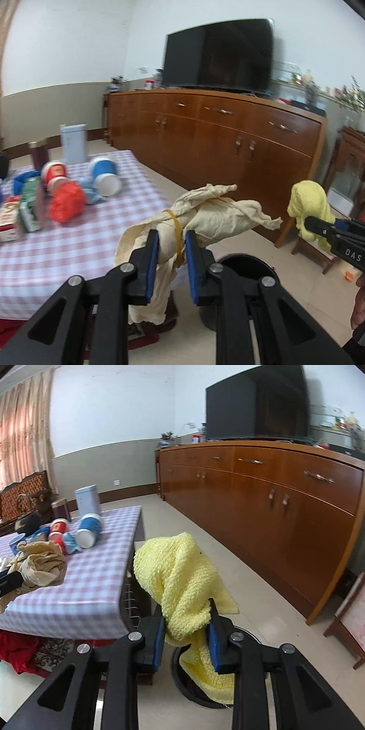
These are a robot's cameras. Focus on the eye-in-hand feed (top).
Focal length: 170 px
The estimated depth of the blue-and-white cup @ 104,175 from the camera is 321 mm.
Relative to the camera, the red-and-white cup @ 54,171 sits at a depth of 303 mm.
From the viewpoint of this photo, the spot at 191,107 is 1120 mm away.
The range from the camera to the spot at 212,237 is 138 mm.
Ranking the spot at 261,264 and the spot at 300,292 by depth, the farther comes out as the spot at 300,292.
